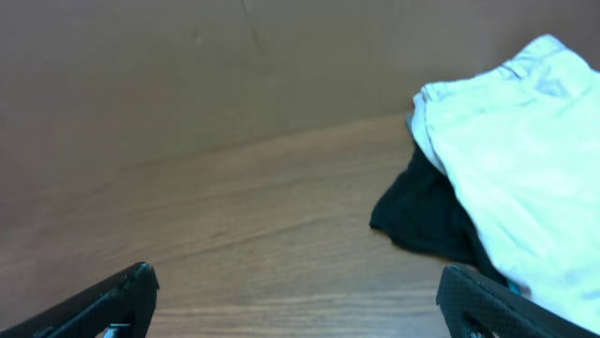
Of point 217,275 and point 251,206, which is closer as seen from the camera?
point 217,275

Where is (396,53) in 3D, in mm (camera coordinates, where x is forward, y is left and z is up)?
(543, -177, 203)

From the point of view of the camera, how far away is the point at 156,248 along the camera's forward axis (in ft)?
1.60

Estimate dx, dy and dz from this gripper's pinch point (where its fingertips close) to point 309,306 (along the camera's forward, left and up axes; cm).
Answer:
(25.1, -1.5, -12.3)

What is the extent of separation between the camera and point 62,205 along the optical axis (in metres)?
0.68

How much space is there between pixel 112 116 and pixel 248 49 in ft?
1.10

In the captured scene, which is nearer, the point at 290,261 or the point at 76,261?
the point at 290,261

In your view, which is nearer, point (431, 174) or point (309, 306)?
point (309, 306)

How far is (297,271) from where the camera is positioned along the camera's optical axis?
38.6 centimetres

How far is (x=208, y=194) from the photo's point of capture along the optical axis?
56.6cm

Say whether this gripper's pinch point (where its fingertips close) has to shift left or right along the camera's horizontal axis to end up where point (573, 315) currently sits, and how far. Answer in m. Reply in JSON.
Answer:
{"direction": "right", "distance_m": 0.209}

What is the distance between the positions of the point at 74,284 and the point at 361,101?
1.924 feet

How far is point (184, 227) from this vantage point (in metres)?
0.51

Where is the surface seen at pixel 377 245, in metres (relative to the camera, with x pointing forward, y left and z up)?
(0.385, -0.101, -0.098)

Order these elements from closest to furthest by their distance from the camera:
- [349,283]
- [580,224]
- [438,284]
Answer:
[580,224] < [438,284] < [349,283]

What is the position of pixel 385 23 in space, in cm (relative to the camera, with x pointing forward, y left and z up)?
(51.1, -15.0, 24.4)

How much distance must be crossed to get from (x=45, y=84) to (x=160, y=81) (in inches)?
9.16

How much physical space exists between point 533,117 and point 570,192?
0.14 m

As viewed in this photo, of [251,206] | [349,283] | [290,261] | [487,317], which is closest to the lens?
[487,317]

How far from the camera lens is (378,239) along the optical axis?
1.281 ft

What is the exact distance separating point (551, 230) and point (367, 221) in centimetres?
19.7

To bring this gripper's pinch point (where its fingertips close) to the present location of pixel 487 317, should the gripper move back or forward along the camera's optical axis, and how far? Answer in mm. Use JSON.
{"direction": "back", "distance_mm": 22}

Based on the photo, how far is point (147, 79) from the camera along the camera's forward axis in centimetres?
58.4

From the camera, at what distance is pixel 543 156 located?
0.34 meters

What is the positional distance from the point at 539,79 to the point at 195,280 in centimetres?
57.5

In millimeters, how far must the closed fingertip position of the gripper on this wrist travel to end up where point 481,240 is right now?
285

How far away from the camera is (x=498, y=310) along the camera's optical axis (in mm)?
68
